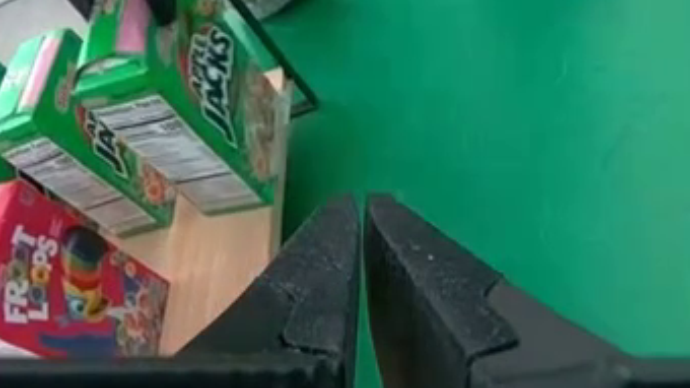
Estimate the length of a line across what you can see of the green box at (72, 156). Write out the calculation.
Actual size ≈ 12.7 cm
Edge pixels: (12, 60), (122, 235)
Size in pixels = sqrt((122 - 12)^2 + (235 - 60)^2) = 207 px
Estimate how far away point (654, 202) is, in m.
0.324
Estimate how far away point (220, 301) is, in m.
0.362
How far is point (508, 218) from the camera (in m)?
0.357
